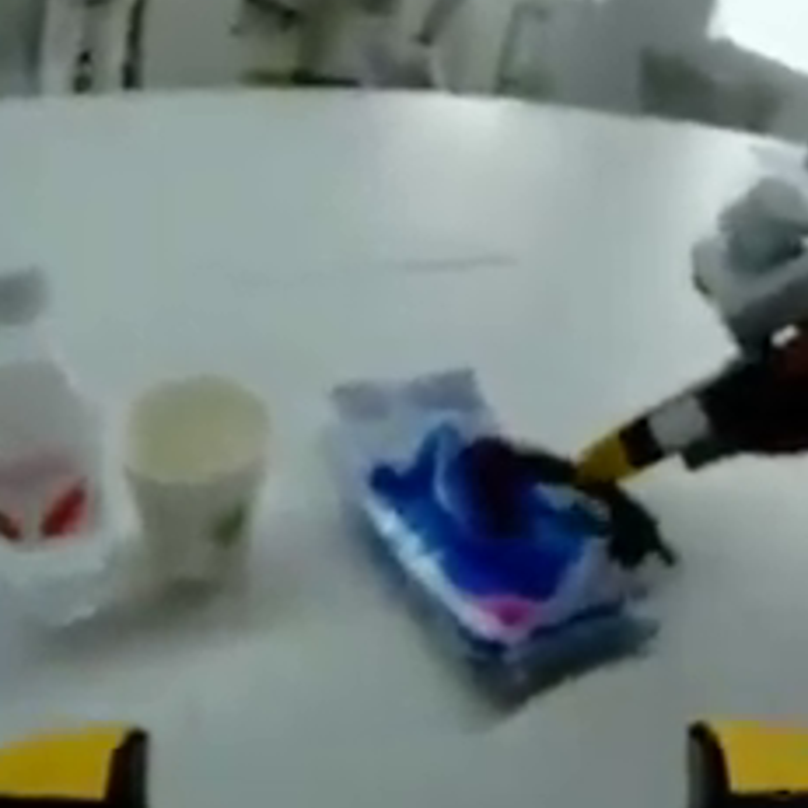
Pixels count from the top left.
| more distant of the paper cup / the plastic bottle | The paper cup |
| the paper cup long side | 10 centimetres |
